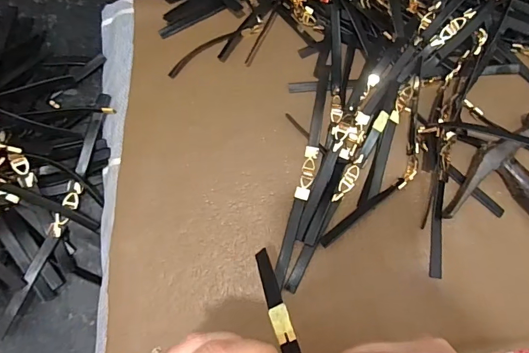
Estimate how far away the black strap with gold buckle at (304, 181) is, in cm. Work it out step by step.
Opposite edges: (329, 66), (281, 286)
True size ≈ 20.7 cm
Size in the image = √((329 - 281)² + (286 - 66)²) = 225 px
Focal length ≈ 400 px
Depth = focal length · true size / size in the image = 400 · 20.7 / 225 = 36.8 cm
